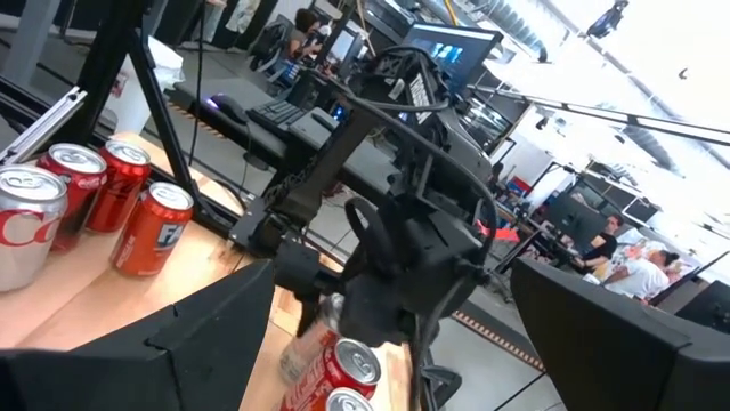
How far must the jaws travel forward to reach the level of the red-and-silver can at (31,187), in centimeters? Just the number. 23.5
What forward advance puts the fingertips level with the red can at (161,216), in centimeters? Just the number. 32.1
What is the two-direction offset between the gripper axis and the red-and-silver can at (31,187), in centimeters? 32.5 left, 4.8 down
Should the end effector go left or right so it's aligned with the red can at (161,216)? left
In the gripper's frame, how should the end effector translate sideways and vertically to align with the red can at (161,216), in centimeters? 25.8 left, 11.2 down
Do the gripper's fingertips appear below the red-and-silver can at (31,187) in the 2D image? yes
